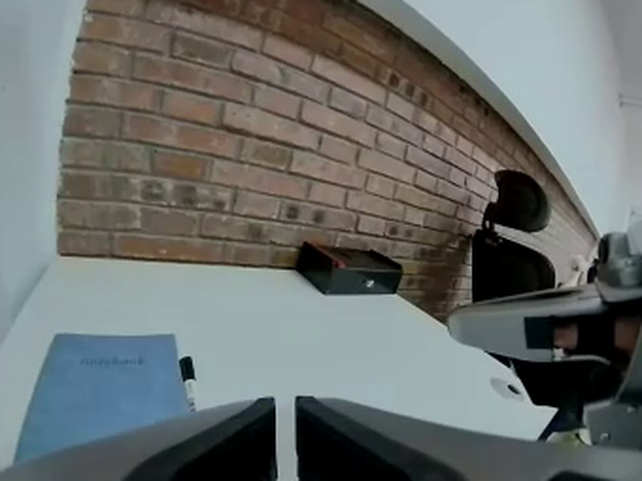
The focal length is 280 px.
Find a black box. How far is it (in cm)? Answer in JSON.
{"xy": [337, 270], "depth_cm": 61.4}
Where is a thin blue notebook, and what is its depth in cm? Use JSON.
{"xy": [101, 387], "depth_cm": 23.9}
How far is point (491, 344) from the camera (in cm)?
14.9
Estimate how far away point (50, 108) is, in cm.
36.7
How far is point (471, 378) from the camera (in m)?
0.42
